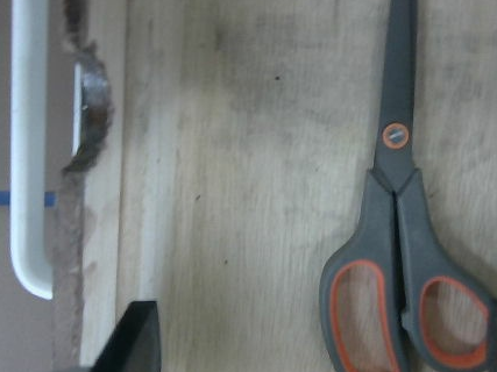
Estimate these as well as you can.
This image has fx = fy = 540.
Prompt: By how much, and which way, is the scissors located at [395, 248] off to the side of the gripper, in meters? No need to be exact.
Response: Something like 0.04 m right.

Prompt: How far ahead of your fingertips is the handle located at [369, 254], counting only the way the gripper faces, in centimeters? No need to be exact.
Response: 6 cm forward.

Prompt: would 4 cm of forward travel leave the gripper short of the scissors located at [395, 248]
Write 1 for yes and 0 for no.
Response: 1

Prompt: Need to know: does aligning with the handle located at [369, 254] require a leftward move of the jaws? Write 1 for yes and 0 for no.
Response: 0

